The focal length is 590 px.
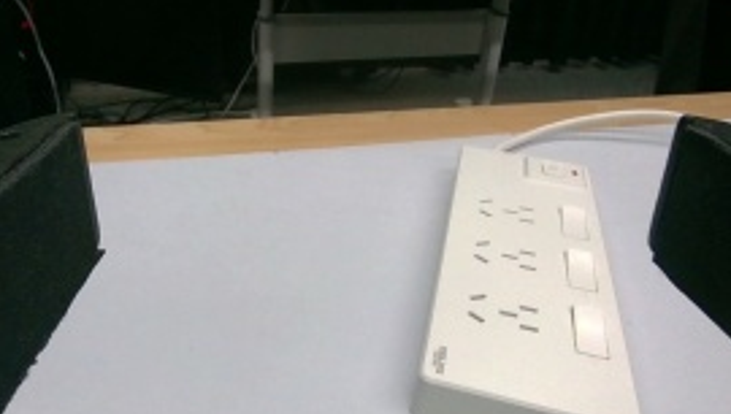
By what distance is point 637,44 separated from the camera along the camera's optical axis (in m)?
2.545

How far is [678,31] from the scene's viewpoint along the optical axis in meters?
1.431

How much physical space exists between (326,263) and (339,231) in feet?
0.105

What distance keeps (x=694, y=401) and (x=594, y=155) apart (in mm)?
242

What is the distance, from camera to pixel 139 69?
193.1cm

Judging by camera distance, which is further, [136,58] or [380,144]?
[136,58]

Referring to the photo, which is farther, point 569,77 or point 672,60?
point 569,77

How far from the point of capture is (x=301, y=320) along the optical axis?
11.73 inches

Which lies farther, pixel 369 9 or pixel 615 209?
pixel 369 9

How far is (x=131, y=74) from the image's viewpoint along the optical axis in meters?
1.937

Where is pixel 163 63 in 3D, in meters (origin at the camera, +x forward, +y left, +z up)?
(1.924, 0.684, 0.486)

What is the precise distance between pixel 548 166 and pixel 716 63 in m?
1.171

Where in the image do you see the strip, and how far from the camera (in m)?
[529, 312], 0.283 m

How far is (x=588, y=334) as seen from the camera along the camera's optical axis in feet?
0.901

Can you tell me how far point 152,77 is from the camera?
194.8cm

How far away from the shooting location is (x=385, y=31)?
6.263ft

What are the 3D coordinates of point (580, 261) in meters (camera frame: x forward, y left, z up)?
(0.321, -0.113, -0.028)

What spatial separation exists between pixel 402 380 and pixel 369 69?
2.201m
